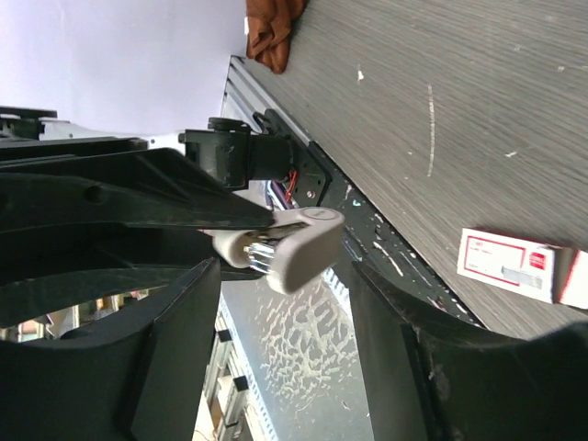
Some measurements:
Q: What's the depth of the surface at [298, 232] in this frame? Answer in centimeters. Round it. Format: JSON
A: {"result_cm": 17}
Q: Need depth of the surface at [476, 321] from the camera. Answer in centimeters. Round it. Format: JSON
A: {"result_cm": 28}
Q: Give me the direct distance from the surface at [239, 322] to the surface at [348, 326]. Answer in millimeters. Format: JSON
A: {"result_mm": 374}
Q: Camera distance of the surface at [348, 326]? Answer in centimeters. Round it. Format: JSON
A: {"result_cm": 42}
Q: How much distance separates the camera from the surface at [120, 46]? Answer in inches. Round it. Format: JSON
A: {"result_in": 24}
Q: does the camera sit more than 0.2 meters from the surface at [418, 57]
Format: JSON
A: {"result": true}
